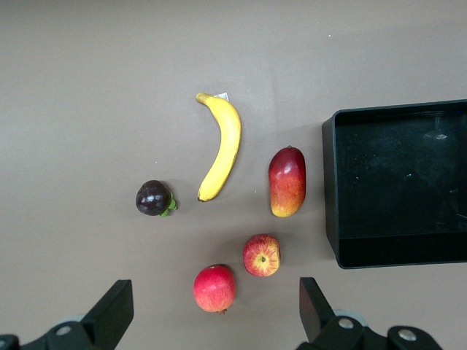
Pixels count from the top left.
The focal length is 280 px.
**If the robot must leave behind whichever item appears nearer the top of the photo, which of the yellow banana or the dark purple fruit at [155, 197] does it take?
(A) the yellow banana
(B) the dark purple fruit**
B

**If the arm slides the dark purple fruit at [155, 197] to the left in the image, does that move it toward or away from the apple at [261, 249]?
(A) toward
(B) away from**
B

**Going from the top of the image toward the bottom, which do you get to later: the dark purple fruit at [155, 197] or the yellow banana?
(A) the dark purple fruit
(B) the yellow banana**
A

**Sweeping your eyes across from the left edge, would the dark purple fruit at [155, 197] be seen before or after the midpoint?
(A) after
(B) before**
B

